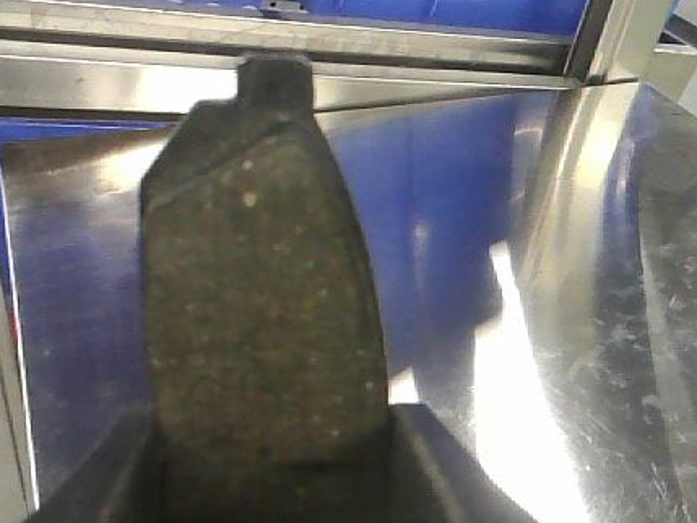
**Estimate the camera's range to the surface at (x=77, y=62). No need to be exact.**
The camera sees the surface at (x=77, y=62) at a depth of 57 cm.

**Next: the surface at (x=221, y=286) or the surface at (x=49, y=335), which is closer to the camera?**
Comparing the surface at (x=221, y=286) and the surface at (x=49, y=335), the smaller distance from the camera belongs to the surface at (x=221, y=286).

**what is distance of the surface at (x=384, y=28) to the camera
No need to be exact.**
Relative to the camera, the surface at (x=384, y=28) sits at a depth of 72 cm.

